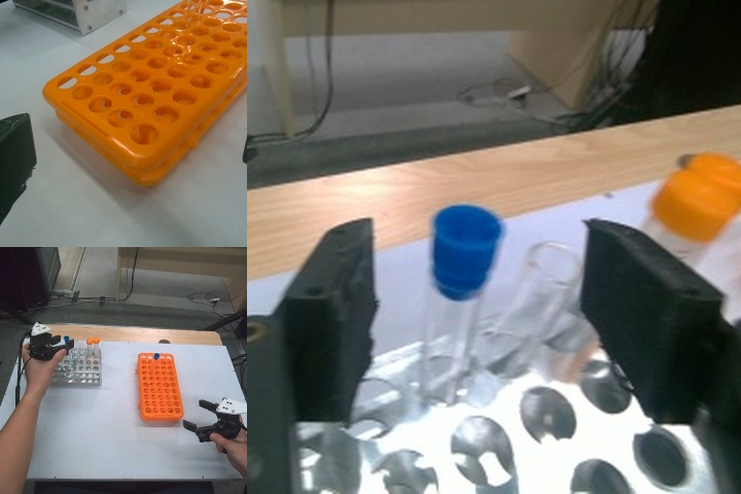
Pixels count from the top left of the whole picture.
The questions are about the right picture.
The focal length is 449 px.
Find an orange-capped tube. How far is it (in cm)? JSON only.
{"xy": [700, 200], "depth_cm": 12.2}
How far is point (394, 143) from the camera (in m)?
1.57
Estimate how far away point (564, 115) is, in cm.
183.2
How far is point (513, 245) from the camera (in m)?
0.29
